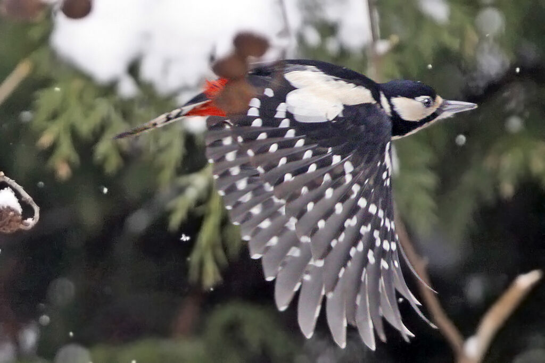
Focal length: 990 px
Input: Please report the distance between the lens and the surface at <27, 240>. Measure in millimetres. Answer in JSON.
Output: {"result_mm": 952}
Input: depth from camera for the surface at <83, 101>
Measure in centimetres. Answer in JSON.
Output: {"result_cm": 76.6}
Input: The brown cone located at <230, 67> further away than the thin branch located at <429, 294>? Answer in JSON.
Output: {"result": false}
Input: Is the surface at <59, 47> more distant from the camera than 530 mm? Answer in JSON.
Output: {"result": true}
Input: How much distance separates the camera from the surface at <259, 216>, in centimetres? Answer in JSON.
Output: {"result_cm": 61.4}
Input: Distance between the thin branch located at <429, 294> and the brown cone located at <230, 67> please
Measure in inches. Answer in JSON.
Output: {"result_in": 12.4}
